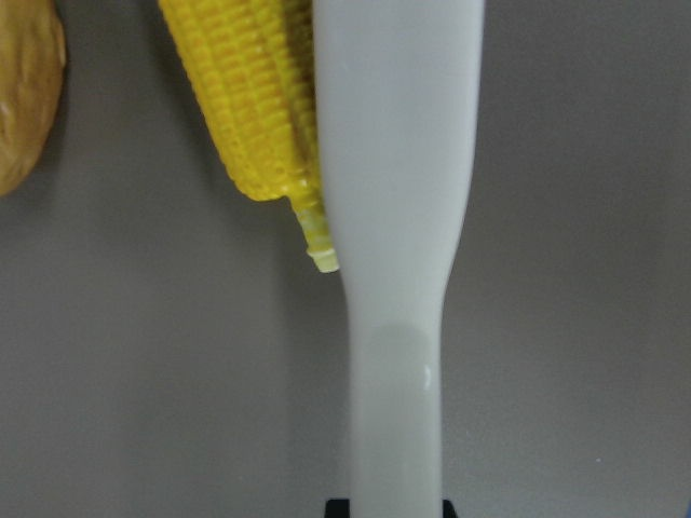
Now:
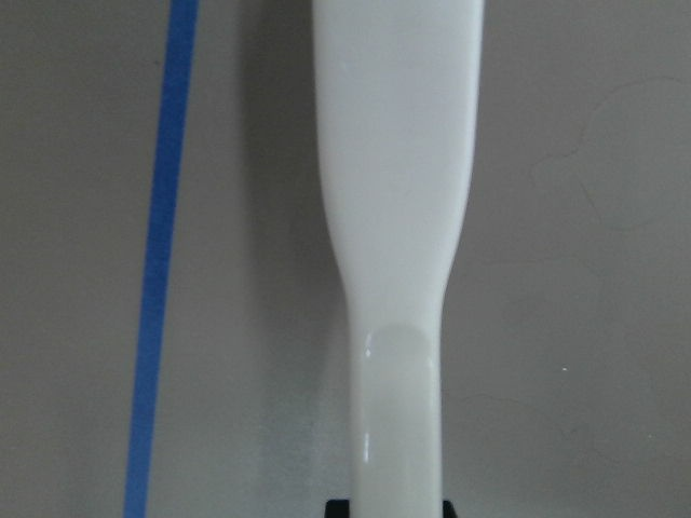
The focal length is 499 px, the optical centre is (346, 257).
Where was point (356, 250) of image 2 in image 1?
moved
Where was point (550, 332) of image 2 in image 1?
out of view
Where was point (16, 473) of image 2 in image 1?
[601, 480]
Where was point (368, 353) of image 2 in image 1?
moved
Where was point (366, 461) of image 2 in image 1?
moved
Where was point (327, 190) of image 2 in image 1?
moved
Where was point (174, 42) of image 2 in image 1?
out of view
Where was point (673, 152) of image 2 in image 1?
out of view
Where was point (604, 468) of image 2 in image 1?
out of view
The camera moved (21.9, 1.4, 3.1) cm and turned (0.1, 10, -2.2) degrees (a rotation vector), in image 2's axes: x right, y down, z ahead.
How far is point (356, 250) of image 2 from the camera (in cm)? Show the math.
Same point in image 1: it moved, so can't triangulate
Depth by eye ≈ 14.8 cm
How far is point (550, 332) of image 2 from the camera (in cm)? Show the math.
Same point in image 1: out of view, so can't triangulate
Depth by eye ≈ 24.2 cm
